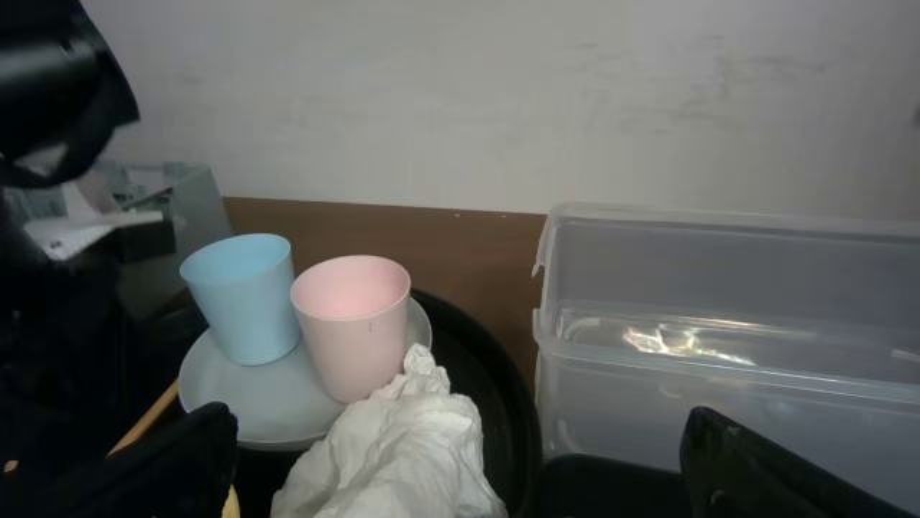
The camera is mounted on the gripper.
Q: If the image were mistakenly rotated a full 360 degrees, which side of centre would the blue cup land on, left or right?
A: left
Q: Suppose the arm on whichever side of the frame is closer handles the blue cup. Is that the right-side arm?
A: no
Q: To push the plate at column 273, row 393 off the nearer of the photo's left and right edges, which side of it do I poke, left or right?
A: right
